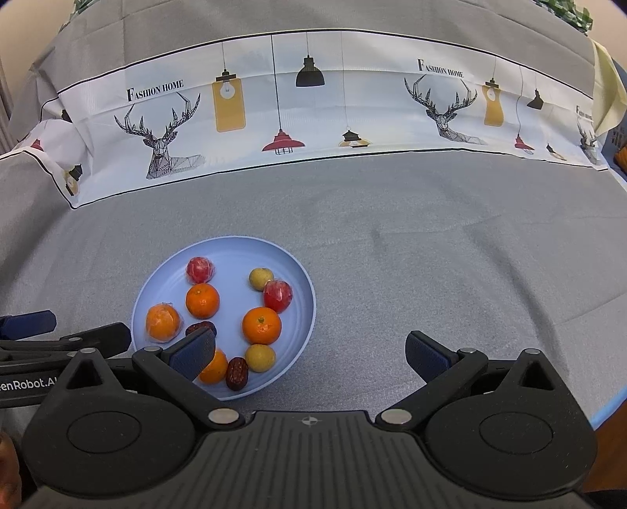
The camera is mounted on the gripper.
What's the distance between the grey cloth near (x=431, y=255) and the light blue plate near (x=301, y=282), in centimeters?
16.9 cm
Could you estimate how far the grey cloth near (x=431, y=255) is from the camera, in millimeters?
350 mm
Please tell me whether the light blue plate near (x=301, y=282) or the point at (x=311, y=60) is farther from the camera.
the point at (x=311, y=60)
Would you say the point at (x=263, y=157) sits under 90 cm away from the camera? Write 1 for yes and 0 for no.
1
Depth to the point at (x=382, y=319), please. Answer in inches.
11.7 in
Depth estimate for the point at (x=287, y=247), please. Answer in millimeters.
366 mm
